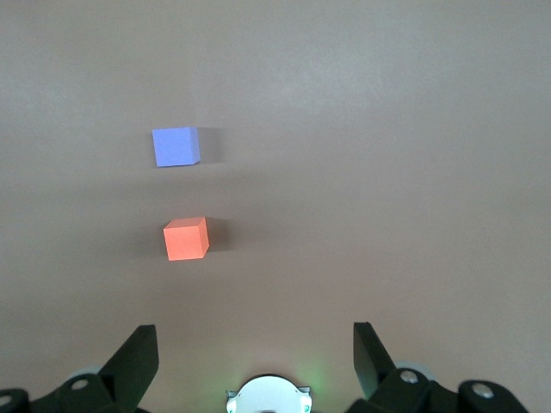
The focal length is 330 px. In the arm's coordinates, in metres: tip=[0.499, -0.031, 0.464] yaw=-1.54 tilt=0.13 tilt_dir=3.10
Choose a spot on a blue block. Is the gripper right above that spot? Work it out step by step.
Blue block: pixel (176, 144)
Where the gripper would land: (271, 179)
Error right in the image ~ -0.154 m
Error up in the image ~ 0.070 m
Image right, in the arm's axes = (cos(yaw), sin(yaw)) = (cos(-1.54), sin(-1.54)) = (0.031, -1.000)
Image up, in the arm's axes = (-sin(yaw), cos(yaw)) = (1.000, 0.031)
Move = error right * image right + error up * image up = -0.154 * (0.031, -1.000) + 0.070 * (1.000, 0.031) = (0.065, 0.156) m
Target = tip + move = (0.499, -0.031) + (0.065, 0.156) = (0.564, 0.125) m
Length of the move = sqrt(0.065**2 + 0.156**2) = 0.169 m
Lined up (within 0.02 m)? 0.169 >= 0.02, so no
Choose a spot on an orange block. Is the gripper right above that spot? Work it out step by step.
Orange block: pixel (186, 237)
Where the gripper would land: (271, 179)
Error right in the image ~ -0.150 m
Error up in the image ~ -0.091 m
Image right, in the arm's axes = (cos(yaw), sin(yaw)) = (cos(-1.54), sin(-1.54)) = (0.031, -1.000)
Image up, in the arm's axes = (-sin(yaw), cos(yaw)) = (1.000, 0.031)
Move = error right * image right + error up * image up = -0.150 * (0.031, -1.000) + (-0.091) * (1.000, 0.031) = (-0.096, 0.147) m
Target = tip + move = (0.499, -0.031) + (-0.096, 0.147) = (0.403, 0.116) m
Length of the move = sqrt((-0.096)**2 + 0.147**2) = 0.176 m
Lined up (within 0.02 m)? 0.176 >= 0.02, so no
